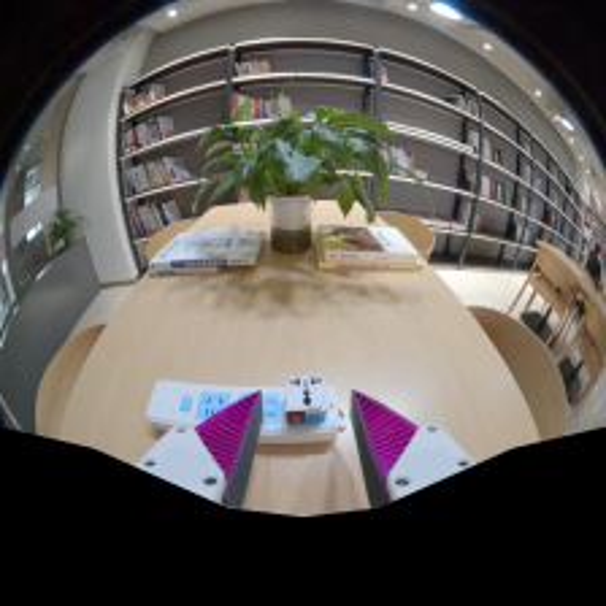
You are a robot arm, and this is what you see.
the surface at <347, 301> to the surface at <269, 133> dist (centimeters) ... 33.6
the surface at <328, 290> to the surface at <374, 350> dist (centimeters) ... 14.5
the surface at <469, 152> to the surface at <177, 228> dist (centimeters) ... 229.6
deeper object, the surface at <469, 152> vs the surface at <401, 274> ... surface at <469, 152>
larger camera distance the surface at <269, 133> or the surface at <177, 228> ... surface at <177, 228>
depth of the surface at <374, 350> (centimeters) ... 30.0
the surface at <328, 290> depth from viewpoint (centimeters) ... 40.7
